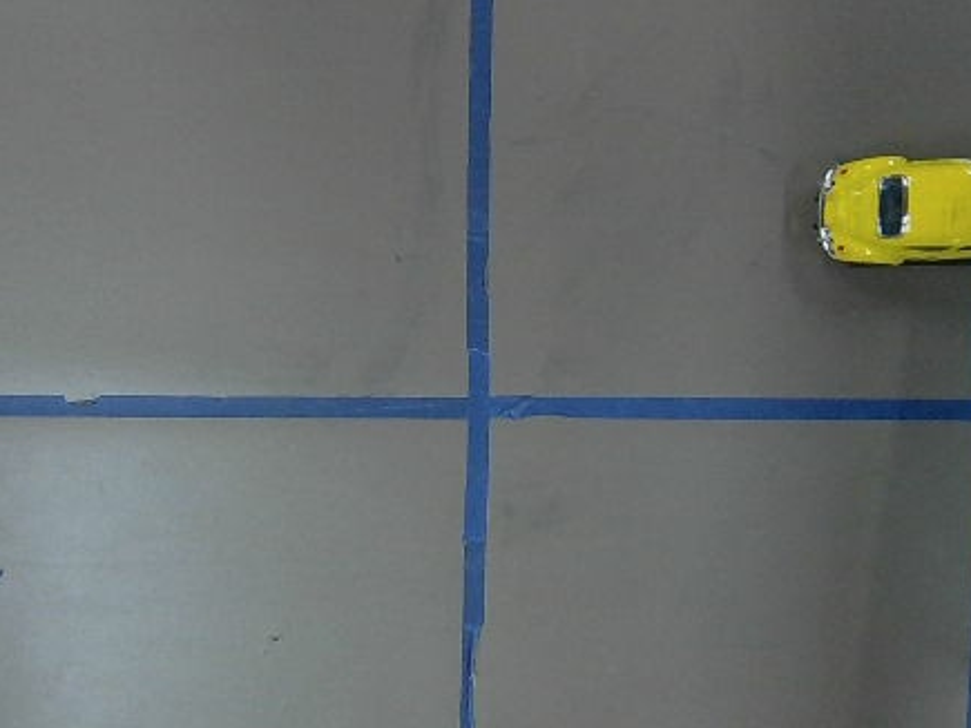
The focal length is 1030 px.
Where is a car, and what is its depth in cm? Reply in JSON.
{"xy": [887, 208], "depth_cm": 43.7}
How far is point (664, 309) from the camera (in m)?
0.472
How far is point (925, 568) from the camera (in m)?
0.481
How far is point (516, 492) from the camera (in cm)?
48.0
